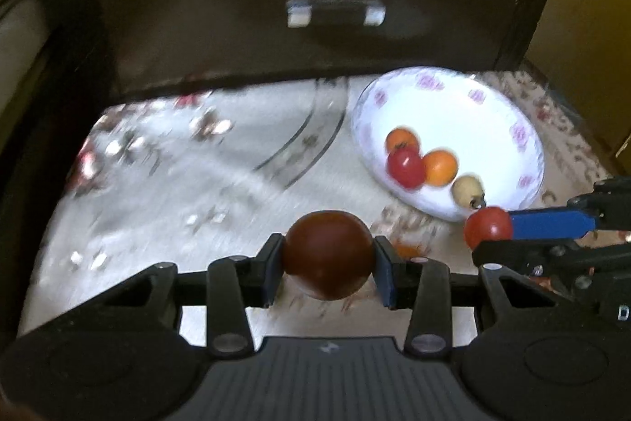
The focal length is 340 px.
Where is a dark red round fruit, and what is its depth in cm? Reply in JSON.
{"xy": [327, 252], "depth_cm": 12.5}
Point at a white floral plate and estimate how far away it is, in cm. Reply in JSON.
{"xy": [497, 121], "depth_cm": 31.5}
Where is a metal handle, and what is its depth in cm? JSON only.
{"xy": [336, 12], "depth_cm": 28.6}
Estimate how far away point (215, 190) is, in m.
0.26
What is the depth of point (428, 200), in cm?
26.0
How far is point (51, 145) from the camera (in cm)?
24.8
